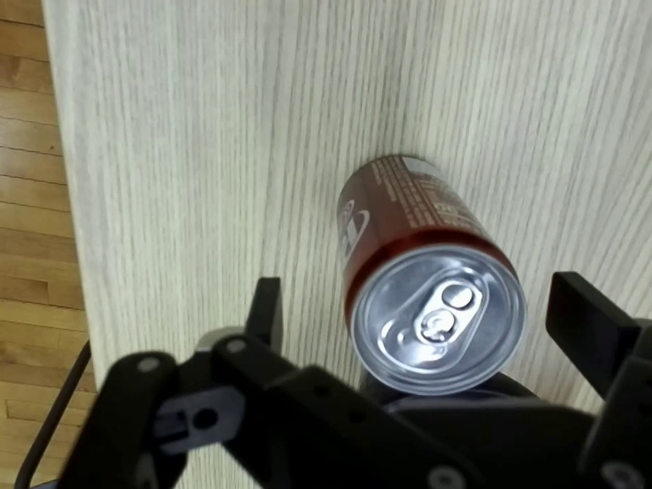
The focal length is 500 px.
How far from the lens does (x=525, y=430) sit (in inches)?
3.47

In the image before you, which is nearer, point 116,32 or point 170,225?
point 116,32

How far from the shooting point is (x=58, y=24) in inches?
8.42

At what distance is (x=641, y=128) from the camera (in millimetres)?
233

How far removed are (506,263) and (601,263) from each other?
0.14 meters

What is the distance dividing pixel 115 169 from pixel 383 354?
0.534 ft

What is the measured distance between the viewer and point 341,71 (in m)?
0.22

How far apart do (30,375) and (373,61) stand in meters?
1.28

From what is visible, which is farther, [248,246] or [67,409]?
[67,409]

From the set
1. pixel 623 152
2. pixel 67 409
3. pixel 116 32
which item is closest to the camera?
pixel 116 32

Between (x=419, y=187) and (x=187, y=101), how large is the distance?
0.12 meters

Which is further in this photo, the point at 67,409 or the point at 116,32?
the point at 67,409

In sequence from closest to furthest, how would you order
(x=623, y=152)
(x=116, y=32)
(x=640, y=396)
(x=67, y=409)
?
(x=640, y=396) < (x=116, y=32) < (x=623, y=152) < (x=67, y=409)

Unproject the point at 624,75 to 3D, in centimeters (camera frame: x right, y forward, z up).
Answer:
(13.4, 22.3, 7.6)

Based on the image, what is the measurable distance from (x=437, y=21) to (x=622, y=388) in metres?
0.17

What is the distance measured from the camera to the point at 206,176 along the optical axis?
0.794 ft

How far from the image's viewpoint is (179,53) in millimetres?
219

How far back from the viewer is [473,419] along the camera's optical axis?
0.09m

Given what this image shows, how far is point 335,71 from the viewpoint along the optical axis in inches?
8.74

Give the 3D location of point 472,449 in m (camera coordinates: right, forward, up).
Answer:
(0.024, 0.083, -0.034)

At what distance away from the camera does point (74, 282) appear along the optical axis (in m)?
1.09

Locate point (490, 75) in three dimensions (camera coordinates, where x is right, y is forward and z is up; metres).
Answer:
(0.074, 0.223, 0.076)
